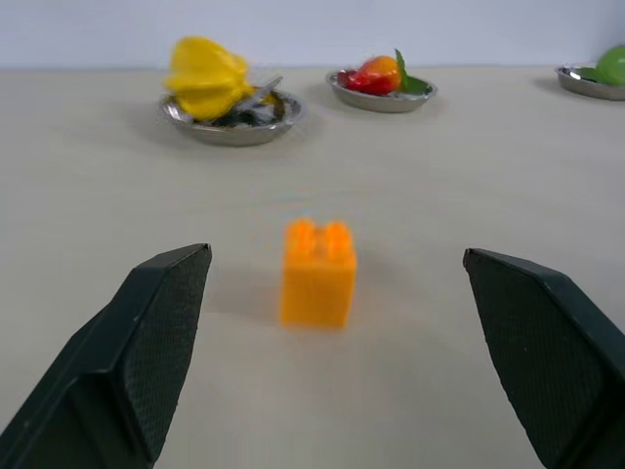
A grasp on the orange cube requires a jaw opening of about 3.4 centimetres.
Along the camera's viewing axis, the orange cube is 18.0 centimetres out.
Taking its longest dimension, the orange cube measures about 5.2 centimetres.
